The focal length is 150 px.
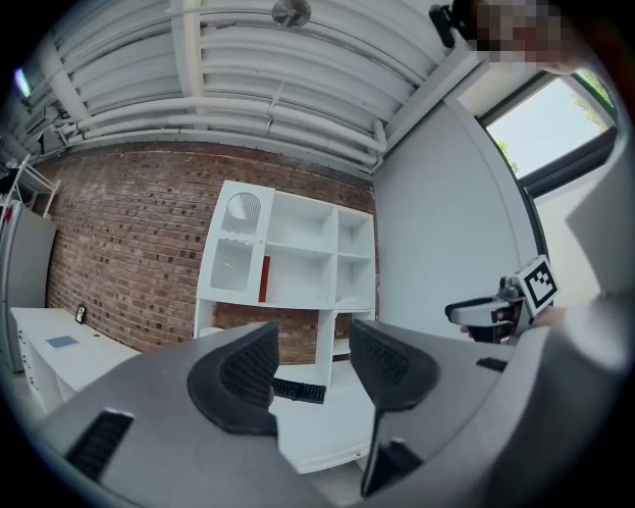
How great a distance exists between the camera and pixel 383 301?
128.5 cm

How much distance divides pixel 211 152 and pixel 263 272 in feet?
3.993

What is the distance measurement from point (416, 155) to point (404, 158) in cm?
14.5

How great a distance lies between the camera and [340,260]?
3.564 ft

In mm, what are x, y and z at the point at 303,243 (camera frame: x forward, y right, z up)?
(1096, -103, 77)

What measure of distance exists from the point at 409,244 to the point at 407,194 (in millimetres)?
436

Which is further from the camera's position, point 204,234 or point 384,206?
point 384,206

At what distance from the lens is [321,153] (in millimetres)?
1239

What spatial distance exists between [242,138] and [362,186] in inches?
49.61

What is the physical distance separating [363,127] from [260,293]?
1683 millimetres

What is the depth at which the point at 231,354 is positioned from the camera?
5.1cm

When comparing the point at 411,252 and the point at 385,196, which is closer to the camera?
the point at 411,252

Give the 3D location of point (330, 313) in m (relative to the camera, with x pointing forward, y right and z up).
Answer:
(0.855, 0.076, -0.346)

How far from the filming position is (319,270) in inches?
42.27

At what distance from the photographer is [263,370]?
7.2 cm

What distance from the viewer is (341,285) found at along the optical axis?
114.0 centimetres

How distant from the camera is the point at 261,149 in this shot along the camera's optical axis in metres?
1.219

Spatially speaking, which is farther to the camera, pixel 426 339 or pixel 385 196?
pixel 385 196

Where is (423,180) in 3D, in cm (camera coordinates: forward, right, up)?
(98.8, 82.7, 57.4)

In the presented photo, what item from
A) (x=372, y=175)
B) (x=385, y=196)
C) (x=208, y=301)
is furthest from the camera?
(x=372, y=175)

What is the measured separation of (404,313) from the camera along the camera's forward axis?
3.476ft

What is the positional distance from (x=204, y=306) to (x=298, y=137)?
135.0cm

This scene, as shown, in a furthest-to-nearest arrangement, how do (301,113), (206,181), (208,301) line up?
(206,181)
(301,113)
(208,301)
